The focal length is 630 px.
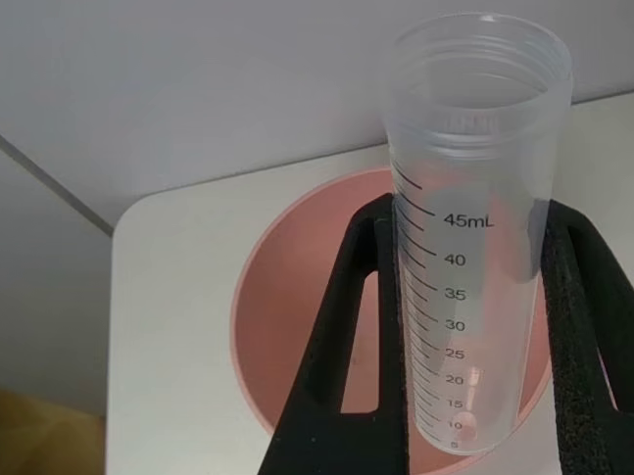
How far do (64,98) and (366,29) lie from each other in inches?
6.18

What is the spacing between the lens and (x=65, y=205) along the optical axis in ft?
1.426

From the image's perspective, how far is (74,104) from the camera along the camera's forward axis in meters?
0.346

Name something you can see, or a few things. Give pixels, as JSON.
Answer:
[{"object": "clear graduated tube", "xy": [471, 216]}]

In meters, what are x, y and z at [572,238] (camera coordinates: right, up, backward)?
(0.046, 0.000, -0.109)

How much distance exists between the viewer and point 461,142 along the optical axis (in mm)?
97

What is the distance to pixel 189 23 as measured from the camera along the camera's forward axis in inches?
12.02

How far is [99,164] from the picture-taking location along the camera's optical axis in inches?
15.63

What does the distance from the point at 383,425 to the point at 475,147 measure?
0.148 feet

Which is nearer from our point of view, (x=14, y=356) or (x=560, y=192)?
(x=560, y=192)

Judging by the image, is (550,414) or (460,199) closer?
(460,199)

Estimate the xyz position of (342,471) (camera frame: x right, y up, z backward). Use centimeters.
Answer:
(0.3, -2.7, -7.3)

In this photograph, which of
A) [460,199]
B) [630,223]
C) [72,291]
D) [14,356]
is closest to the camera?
[460,199]

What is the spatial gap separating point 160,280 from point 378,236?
312mm

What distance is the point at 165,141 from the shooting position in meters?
0.384

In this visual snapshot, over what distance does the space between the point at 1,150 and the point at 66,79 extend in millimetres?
73

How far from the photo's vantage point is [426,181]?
104 millimetres

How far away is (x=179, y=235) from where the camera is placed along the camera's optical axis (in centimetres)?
42.1
